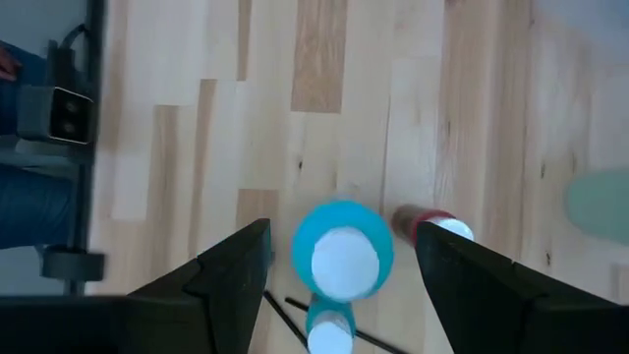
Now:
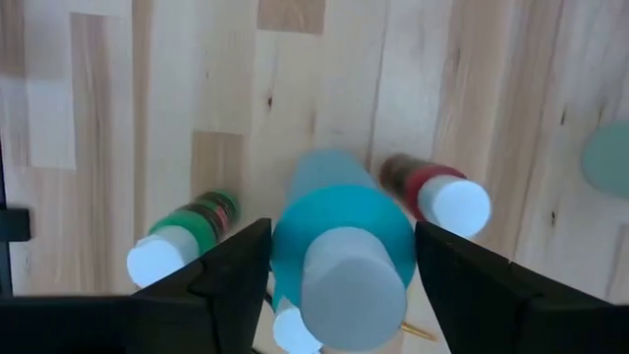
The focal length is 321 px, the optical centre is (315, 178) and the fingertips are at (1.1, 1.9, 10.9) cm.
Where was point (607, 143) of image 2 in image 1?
[581, 191]
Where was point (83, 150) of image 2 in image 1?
[152, 205]
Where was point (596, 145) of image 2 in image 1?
[573, 193]
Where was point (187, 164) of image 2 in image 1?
[232, 215]
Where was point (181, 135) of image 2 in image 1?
[229, 193]
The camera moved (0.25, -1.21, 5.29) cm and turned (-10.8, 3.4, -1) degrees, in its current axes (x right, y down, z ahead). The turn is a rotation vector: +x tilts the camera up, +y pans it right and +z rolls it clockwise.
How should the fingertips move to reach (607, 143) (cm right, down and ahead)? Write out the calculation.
Same point in image 1: (581, 191)
Lens distortion: small
Corrected for the turn = (581, 191) rotated by (10.8, -3.4, 1) degrees = (553, 135)
Shift in x = 553 - 607 = -54 px
Pixels from centre = 553 - 315 = 238 px
Depth = (focal length × move right - pixels from centre × move ahead) / shift = (321 × 0.25 - 238 × 5.29) / (-54) = (80.25 - 1259.02) / (-54) = -1178.77 / (-54) = 21.8 cm
Right of the camera ≈ 20.1 cm
Down from the camera ≈ -2.5 cm
From the fingertips = (right, down, depth) - fingertips = (20.1, -2.5, 21.8) - (1.1, 1.9, 10.9) = (19.0, -4.4, 10.9) cm
Would the fingertips close on that exact spot? no
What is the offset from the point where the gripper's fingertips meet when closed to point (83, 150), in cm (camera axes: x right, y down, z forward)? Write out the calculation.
Same point in image 1: (152, 205)
Lens distortion: small
Corrected for the turn = (152, 205) rotated by (10.8, -3.4, 1) degrees = (127, 141)
Shift in x = 127 - 83 = 44 px
Pixels from centre = 127 - 315 = -188 px
Depth = (focal length × move right - pixels from centre × move ahead) / shift = (321 × 0.25 - (-188) × 5.29) / 44 = (80.25 - (-994.52)) / 44 = 1074.77 / 44 = 24.4 cm
Right of the camera ≈ -17.9 cm
Down from the camera ≈ -2.1 cm
From the fingertips = (right, down, depth) - fingertips = (-17.9, -2.1, 24.4) - (1.1, 1.9, 10.9) = (-19.0, -4.0, 13.5) cm
Would the fingertips close on that exact spot? no
